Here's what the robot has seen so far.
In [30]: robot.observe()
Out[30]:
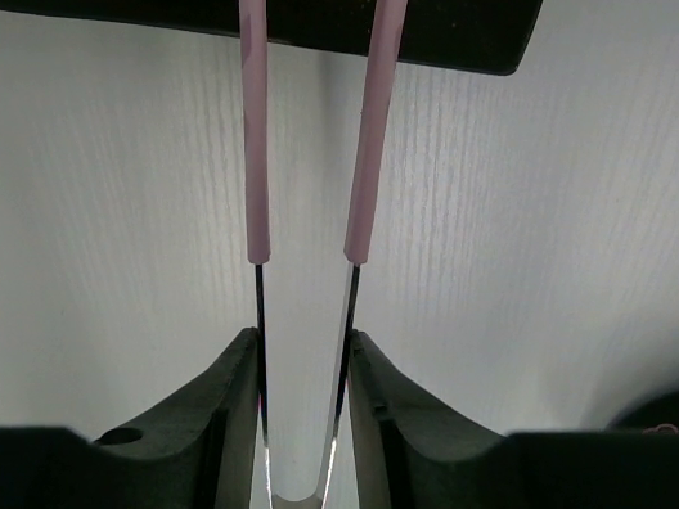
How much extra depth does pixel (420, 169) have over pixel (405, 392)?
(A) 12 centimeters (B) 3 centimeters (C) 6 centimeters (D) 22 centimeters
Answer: A
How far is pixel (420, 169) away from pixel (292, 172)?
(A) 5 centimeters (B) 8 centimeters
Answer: A
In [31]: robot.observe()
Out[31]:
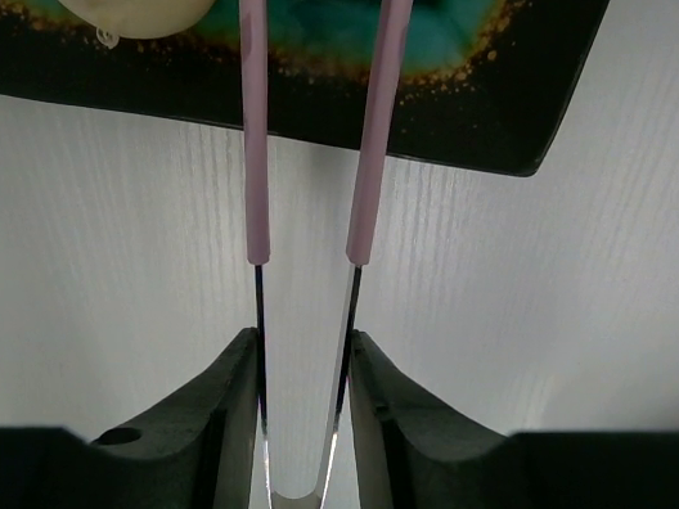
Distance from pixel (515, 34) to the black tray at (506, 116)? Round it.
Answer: 2 centimeters.
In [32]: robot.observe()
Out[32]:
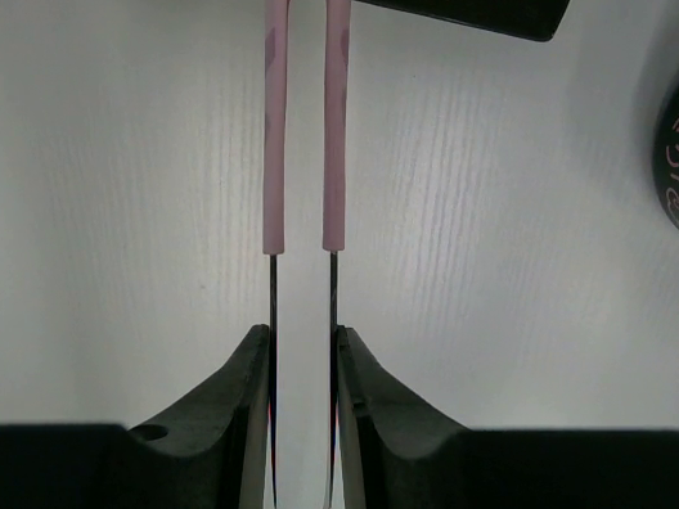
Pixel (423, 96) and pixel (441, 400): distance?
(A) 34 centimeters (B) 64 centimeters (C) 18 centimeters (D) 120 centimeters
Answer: C
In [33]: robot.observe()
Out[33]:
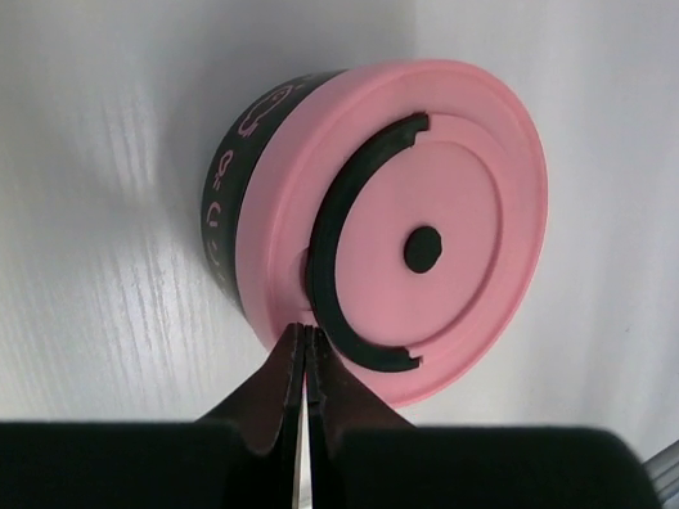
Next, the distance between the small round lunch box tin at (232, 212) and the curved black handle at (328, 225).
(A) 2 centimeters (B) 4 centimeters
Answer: B
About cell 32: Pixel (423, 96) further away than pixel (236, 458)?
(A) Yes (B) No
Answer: A
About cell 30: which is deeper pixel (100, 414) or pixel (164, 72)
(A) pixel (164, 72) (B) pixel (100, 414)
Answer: B
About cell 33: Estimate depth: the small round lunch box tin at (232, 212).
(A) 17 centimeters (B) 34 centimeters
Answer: A
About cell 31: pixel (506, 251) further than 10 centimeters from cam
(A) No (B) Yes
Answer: B
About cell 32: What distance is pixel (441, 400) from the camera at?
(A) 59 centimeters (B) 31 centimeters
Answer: B
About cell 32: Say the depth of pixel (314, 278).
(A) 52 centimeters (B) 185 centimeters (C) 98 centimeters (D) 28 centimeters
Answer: D
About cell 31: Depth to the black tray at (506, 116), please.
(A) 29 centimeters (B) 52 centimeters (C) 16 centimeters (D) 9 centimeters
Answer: C
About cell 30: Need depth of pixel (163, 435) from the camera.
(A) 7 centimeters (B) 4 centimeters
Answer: A
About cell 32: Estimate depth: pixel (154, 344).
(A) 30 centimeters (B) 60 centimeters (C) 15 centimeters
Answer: A
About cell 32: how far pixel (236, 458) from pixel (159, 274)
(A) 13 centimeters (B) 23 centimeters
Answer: B
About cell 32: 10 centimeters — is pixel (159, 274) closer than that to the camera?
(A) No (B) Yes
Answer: A
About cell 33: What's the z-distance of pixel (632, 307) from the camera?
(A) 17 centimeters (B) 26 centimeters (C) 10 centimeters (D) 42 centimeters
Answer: D
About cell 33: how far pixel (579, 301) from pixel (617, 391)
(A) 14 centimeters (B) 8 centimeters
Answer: A
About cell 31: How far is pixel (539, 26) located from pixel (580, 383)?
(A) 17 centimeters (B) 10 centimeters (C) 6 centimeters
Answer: A
